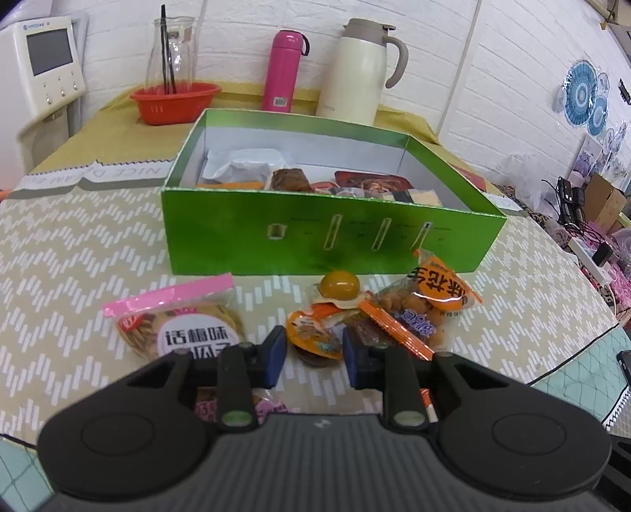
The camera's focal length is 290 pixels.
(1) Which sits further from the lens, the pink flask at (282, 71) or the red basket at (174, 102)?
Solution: The pink flask
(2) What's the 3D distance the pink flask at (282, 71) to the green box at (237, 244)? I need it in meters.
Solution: 0.491 m
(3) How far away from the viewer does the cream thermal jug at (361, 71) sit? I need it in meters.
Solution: 0.501 m
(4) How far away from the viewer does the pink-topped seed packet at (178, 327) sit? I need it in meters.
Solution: 0.124 m
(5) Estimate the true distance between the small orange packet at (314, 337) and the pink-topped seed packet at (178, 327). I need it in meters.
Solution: 0.075 m
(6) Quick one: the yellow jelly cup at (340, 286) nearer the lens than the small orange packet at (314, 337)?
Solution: Nope
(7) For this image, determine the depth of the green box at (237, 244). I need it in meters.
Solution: 0.185 m
